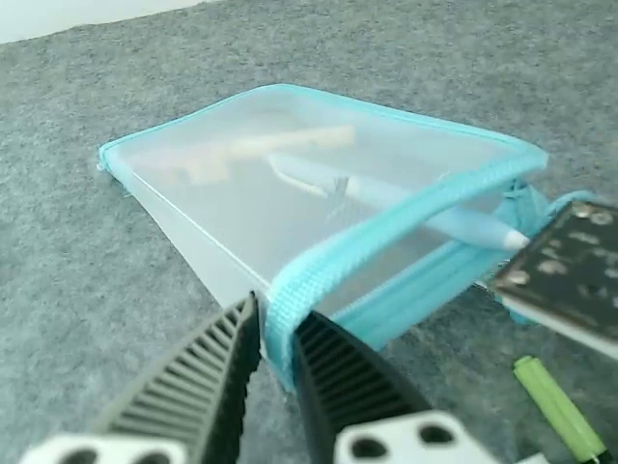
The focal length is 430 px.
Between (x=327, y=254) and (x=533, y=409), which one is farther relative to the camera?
(x=533, y=409)

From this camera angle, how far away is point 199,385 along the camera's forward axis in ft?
0.30

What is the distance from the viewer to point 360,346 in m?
0.10

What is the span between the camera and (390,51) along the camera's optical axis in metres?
0.31

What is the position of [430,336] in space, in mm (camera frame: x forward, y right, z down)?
(192, 53, 44)

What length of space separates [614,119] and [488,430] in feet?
0.62

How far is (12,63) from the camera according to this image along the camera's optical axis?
0.33 m

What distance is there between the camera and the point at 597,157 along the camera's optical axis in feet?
0.76

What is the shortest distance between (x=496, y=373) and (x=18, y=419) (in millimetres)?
208

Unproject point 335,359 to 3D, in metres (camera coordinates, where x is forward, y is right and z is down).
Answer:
(0.099, 0.006, 0.028)

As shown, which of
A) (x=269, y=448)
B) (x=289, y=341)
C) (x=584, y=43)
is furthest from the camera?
(x=584, y=43)

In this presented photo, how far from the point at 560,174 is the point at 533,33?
125 mm

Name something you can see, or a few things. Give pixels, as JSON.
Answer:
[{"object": "pouch", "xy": [290, 194]}]

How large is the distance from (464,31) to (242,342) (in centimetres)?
29.2

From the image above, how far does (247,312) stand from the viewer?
0.12 m

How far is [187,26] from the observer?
13.83 inches

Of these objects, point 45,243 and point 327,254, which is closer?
point 327,254

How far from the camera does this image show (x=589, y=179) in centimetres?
22.5
